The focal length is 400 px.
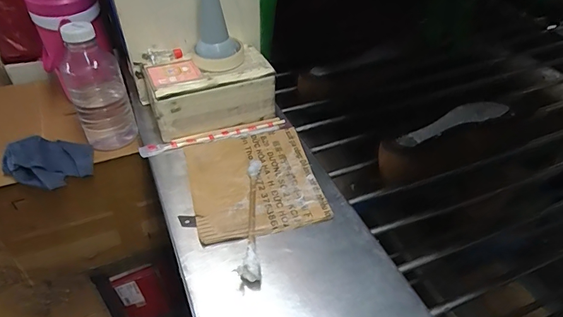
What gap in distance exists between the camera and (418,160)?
643 millimetres

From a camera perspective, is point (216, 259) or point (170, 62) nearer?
point (216, 259)

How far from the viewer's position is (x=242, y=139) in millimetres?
647

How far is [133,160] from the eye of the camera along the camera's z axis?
76.1cm

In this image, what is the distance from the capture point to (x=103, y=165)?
29.24 inches

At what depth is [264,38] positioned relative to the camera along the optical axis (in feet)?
2.568

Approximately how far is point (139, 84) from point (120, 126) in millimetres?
103

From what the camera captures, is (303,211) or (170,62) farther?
(170,62)

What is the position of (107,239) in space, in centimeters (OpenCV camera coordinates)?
(-37.6, 17.4, 86.7)

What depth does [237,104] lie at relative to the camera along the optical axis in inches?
25.66

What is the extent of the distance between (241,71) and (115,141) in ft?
1.003

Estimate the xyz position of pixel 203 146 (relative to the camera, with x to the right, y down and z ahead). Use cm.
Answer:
(-12.3, -1.9, 63.5)

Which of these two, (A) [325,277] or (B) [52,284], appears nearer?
(A) [325,277]

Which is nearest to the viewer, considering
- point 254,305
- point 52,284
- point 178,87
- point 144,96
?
point 254,305

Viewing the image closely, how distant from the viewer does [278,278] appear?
462mm

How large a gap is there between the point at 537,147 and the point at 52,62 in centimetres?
97.1

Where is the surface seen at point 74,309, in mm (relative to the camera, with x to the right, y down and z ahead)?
(-674, 489, 1305)

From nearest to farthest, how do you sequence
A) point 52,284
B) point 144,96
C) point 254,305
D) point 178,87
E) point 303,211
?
1. point 254,305
2. point 303,211
3. point 178,87
4. point 144,96
5. point 52,284

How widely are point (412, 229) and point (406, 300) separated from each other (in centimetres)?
41.1

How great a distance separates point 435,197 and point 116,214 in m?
0.647

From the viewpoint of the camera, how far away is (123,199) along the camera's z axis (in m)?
0.817

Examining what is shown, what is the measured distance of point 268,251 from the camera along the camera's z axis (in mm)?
489

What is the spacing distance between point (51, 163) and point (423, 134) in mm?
624
